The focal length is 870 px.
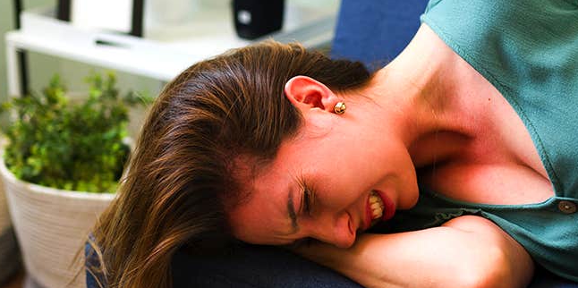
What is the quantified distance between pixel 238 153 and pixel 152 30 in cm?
99

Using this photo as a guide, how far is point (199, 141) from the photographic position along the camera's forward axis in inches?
39.9

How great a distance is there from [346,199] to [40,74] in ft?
5.42

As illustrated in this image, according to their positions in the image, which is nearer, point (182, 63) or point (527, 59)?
point (527, 59)

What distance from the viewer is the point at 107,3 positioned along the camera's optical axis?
74.7 inches

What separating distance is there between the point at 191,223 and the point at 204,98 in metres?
0.15

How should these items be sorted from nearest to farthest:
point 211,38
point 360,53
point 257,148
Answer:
point 257,148, point 360,53, point 211,38

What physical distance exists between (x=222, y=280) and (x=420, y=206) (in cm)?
29

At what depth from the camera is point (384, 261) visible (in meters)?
1.03

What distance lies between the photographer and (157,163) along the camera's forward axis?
1.02m

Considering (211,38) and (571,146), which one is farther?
(211,38)

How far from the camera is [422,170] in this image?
120 centimetres

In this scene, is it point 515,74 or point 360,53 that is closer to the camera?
point 515,74

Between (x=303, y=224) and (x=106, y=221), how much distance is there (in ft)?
0.86

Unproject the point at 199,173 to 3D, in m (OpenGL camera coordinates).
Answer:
(-0.10, -0.03, -1.00)

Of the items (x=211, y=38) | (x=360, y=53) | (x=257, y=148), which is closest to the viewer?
(x=257, y=148)

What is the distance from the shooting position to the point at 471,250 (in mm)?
1002

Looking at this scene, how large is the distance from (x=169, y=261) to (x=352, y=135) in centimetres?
27

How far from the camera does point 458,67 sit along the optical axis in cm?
114

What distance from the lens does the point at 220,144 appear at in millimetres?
1015

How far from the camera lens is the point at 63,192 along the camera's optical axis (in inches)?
61.0

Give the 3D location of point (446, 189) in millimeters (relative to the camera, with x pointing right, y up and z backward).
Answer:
(213, -61, -1161)

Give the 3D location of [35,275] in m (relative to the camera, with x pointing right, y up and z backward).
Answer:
(-0.49, -0.25, -1.69)
